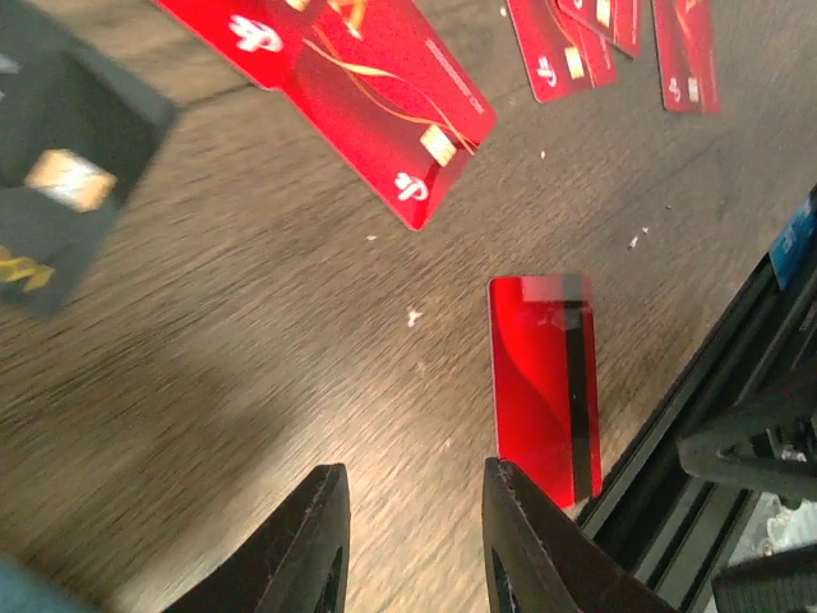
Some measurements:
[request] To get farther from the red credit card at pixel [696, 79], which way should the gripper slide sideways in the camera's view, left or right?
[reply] Left.
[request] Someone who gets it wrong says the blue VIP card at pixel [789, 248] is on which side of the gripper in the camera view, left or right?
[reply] Left.
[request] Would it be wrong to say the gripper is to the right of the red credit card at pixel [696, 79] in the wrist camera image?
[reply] Yes.
